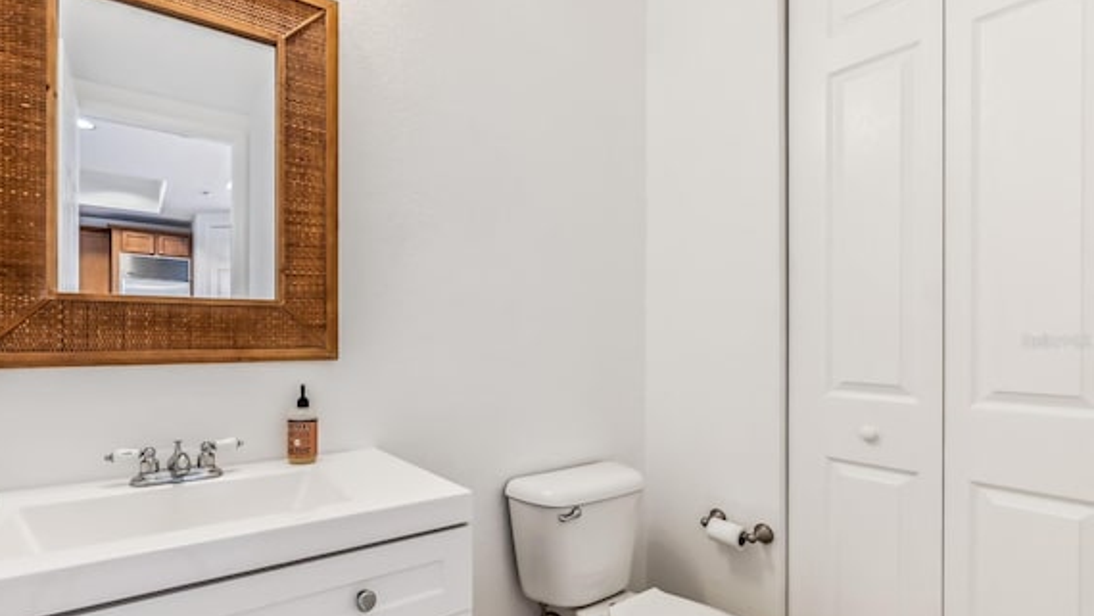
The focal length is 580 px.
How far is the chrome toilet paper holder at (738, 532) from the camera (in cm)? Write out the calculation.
Opposite edges: (700, 520), (772, 542)
True size ~ 22.2 cm
Size in pixels = sqrt((772 - 700)**2 + (542 - 520)**2) = 75 px
Depth = focal length * true size / size in pixels = 580 * 22.2 / 75 = 171.7 cm
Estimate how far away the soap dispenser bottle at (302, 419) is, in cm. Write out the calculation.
Opposite edges: (302, 384), (302, 464)
True size ~ 18.1 cm
Size in pixels = 464 - 384 = 80 px
Depth = focal length * true size / size in pixels = 580 * 18.1 / 80 = 131.2 cm
